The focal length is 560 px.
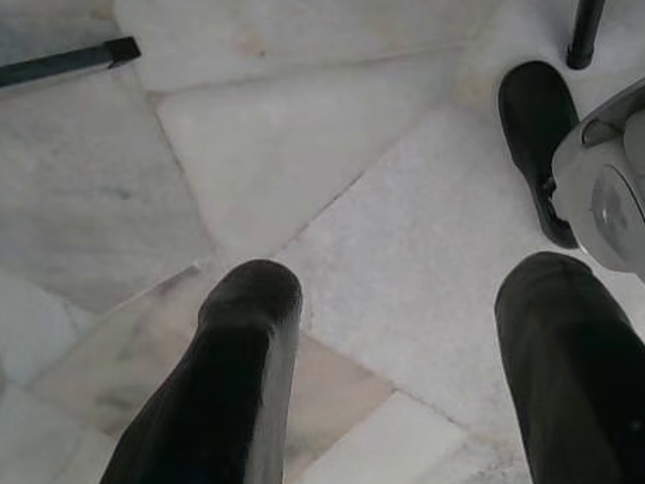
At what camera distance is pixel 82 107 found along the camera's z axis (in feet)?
2.08

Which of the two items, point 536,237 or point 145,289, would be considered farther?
point 145,289

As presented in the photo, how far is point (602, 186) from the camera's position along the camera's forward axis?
290 mm

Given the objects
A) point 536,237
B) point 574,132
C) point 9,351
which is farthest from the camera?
point 9,351

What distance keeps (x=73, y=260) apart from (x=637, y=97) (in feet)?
2.07

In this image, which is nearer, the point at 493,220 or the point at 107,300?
the point at 493,220

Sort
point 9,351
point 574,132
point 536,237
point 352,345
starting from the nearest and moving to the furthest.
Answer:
point 574,132, point 536,237, point 352,345, point 9,351

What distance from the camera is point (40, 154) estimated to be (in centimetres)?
65.9

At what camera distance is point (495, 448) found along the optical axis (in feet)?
2.17

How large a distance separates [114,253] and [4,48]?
24.7cm

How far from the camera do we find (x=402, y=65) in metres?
0.57

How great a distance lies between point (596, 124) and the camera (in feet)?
0.98

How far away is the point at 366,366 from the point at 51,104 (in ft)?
1.51

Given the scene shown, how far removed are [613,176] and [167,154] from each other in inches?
18.91

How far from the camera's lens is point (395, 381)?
2.162 feet

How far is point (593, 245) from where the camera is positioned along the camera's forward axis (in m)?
0.34

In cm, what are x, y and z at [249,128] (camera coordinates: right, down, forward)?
(-7.7, -11.9, 60.7)

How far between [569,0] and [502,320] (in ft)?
1.72

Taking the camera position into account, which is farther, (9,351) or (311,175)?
(9,351)

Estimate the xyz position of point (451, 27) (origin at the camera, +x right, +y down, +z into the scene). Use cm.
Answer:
(12.7, -20.9, 54.9)

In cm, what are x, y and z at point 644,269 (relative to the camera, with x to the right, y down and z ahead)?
(15.8, 1.3, 26.3)

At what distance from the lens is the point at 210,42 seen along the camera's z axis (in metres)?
0.59

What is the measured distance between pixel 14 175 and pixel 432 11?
50.2 centimetres
